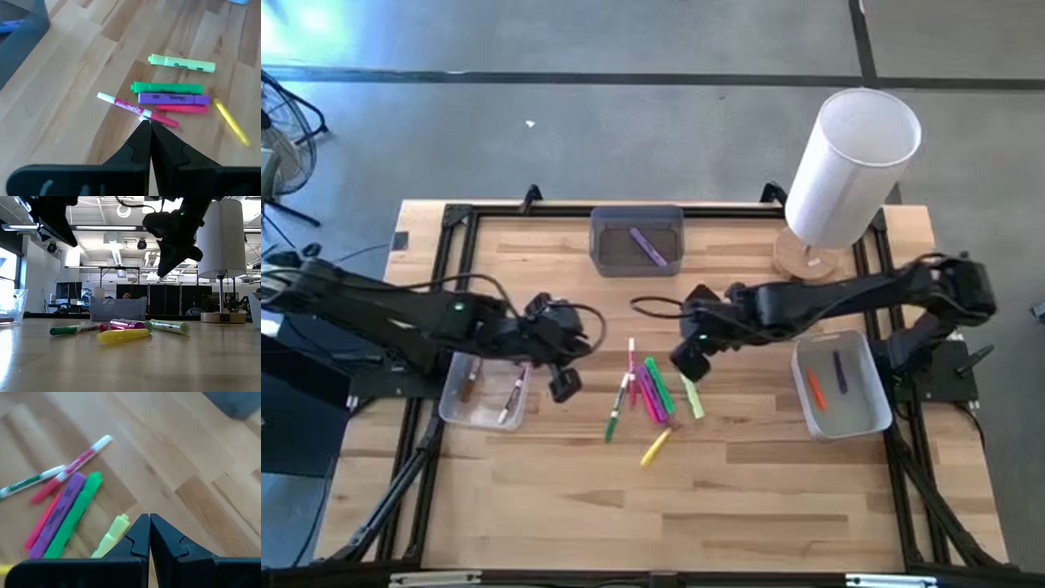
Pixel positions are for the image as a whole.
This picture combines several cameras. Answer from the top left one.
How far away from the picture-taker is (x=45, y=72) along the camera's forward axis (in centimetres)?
29.6

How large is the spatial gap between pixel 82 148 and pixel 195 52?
0.268 meters

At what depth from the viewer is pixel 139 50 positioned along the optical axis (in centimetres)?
32.9

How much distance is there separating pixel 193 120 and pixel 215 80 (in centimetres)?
9.2

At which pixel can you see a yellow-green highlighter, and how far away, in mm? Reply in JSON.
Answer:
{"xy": [181, 64], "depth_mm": 311}

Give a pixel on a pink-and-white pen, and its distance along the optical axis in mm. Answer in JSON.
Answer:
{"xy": [130, 107], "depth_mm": 279}

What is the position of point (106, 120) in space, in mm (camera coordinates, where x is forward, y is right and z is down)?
(275, -37, 35)

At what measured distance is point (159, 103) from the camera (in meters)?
0.279

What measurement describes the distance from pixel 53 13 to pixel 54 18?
0.052 ft

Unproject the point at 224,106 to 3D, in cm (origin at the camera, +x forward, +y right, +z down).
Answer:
(30.1, 16.4, 1.5)

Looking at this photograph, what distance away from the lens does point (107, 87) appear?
0.296m

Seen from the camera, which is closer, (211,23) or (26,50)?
(26,50)

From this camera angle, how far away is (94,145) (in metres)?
0.260

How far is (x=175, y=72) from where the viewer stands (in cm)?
31.8

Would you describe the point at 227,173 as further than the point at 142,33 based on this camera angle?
No

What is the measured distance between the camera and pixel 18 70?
29.4cm

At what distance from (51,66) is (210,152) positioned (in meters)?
0.294

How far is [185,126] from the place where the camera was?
281 millimetres

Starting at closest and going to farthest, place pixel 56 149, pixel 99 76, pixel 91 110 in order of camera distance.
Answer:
pixel 56 149, pixel 91 110, pixel 99 76
